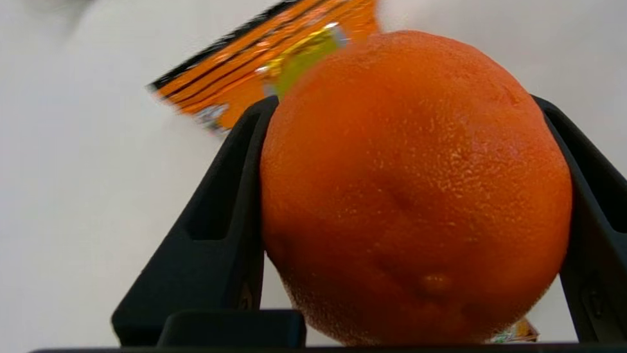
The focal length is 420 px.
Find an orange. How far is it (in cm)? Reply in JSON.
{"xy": [416, 188], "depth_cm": 7.3}
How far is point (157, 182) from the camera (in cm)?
22.9
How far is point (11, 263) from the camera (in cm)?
23.8
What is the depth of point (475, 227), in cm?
7.2
